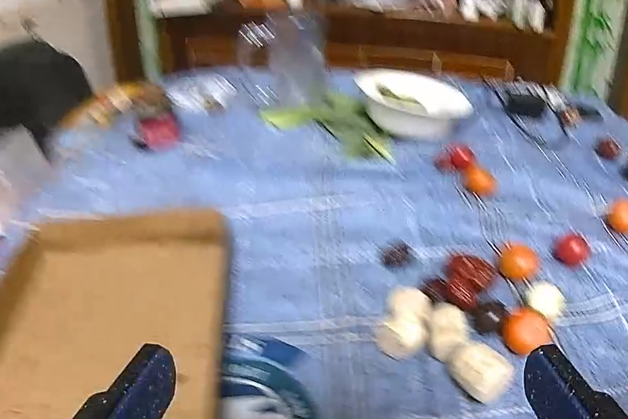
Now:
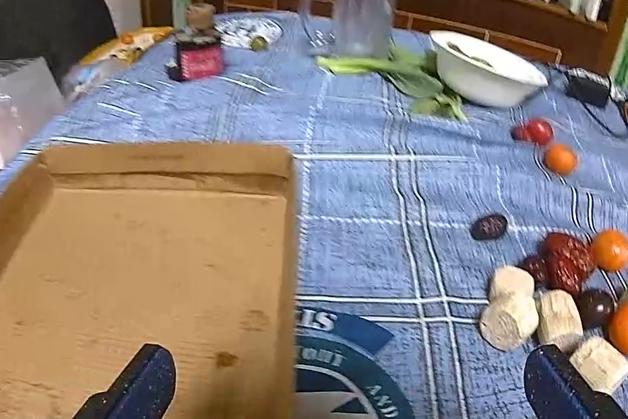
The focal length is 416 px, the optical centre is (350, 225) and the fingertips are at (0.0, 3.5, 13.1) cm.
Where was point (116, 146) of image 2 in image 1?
[90, 219]
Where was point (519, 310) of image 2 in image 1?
[403, 326]
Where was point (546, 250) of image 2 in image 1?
[449, 270]
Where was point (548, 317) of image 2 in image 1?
[435, 329]
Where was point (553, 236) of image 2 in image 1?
[455, 257]
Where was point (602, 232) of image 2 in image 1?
[510, 246]
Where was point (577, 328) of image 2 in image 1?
[459, 337]
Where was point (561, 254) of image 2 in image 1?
[459, 273]
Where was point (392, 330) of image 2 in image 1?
[305, 349]
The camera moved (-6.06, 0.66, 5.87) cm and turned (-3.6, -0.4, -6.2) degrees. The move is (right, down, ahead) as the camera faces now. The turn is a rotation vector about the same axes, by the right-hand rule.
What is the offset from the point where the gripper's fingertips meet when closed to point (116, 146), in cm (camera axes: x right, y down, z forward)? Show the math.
Same point in image 1: (90, 219)
Lens distortion: too large to triangulate
Depth ≈ 26.2 cm
Right of the camera ≈ -16.9 cm
Down from the camera ≈ -5.7 cm
Offset = (right, down, depth) - fingertips = (-16.9, -5.7, 26.2) - (0.0, 3.5, 13.1) = (-16.9, -9.2, 13.1) cm
Would closing now pinch that exact spot? no
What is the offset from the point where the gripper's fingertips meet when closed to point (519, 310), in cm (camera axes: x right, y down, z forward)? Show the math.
Same point in image 1: (403, 326)
Lens distortion: too large to triangulate
Depth ≈ 20.5 cm
Right of the camera ≈ 9.0 cm
Down from the camera ≈ 4.5 cm
Offset = (right, down, depth) - fingertips = (9.0, 4.5, 20.5) - (0.0, 3.5, 13.1) = (9.0, 1.0, 7.4) cm
Would closing now pinch that exact spot? no
